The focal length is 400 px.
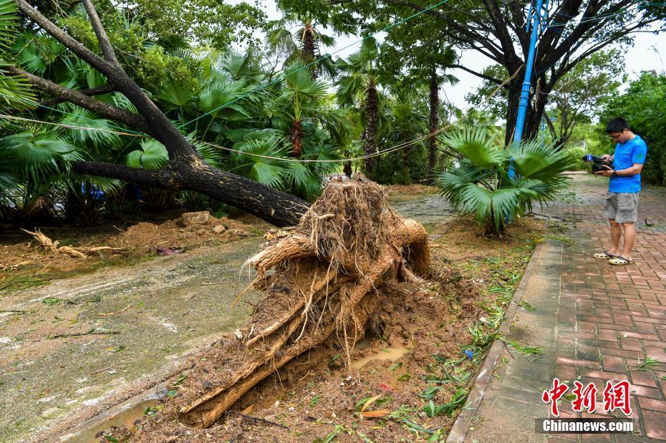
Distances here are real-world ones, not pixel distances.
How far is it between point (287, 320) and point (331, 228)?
763 millimetres

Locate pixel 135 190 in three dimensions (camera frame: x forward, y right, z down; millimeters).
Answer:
(9797, -4829, -771)

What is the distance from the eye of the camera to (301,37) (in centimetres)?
1678

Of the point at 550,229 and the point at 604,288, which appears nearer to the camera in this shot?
the point at 604,288

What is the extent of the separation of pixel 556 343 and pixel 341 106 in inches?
669

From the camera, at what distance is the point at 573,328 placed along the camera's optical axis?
10.9 feet

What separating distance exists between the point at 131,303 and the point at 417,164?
758 inches

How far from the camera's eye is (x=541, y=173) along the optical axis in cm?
647

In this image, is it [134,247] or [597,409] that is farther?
[134,247]

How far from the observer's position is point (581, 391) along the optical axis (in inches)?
95.4

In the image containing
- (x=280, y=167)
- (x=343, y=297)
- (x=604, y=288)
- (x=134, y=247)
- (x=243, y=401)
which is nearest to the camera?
(x=243, y=401)

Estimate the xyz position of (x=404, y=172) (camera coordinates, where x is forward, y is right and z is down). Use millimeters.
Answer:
(21062, 3749, -2562)

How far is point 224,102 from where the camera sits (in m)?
8.67

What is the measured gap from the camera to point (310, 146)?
452 inches

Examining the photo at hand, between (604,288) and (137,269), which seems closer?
(604,288)

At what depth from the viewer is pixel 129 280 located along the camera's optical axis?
5.32 m

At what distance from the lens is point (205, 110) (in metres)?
8.70

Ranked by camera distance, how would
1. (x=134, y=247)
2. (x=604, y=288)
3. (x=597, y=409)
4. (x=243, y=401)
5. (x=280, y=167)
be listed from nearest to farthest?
(x=597, y=409) → (x=243, y=401) → (x=604, y=288) → (x=134, y=247) → (x=280, y=167)

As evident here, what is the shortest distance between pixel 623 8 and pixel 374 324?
11.2 metres

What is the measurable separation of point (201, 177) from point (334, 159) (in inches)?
233

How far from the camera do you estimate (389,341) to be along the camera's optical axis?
3592 mm

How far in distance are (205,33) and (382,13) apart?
18.3 ft

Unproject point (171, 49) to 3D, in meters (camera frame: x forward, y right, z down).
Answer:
(9.12, -3.68, -3.92)
